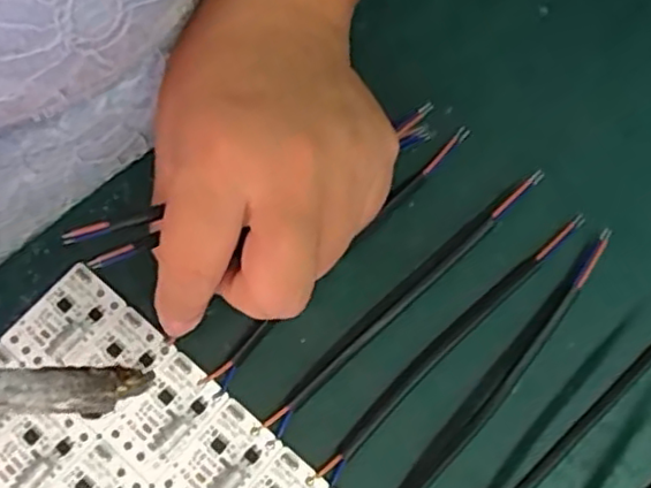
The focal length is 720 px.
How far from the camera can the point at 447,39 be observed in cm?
31.0

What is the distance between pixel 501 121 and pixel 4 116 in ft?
0.620

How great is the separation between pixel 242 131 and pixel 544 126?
0.480ft

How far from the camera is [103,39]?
20.4cm

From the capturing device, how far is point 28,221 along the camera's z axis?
0.271m

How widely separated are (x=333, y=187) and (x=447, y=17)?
126 mm

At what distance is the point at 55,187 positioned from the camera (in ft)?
0.879

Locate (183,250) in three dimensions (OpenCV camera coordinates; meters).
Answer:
(-0.043, 0.002, 0.222)

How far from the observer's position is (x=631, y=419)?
0.269 metres

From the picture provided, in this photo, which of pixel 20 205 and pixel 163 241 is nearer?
pixel 163 241

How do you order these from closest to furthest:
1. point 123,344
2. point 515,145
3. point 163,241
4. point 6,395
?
point 6,395 → point 163,241 → point 123,344 → point 515,145

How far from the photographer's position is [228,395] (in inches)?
10.22

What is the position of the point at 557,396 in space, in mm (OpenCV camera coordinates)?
(86, 57, 270)

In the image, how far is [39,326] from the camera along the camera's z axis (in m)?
0.264

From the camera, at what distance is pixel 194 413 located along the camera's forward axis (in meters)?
0.257

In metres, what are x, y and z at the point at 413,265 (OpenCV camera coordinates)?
(0.034, 0.008, 0.282)

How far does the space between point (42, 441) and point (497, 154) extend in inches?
7.98

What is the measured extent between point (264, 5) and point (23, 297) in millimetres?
138

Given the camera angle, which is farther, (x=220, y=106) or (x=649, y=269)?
(x=649, y=269)

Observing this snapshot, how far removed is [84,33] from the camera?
19.8 centimetres

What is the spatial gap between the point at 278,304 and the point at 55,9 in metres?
0.102

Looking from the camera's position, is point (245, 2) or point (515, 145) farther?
point (515, 145)

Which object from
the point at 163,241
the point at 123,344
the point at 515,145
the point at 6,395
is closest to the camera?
the point at 6,395
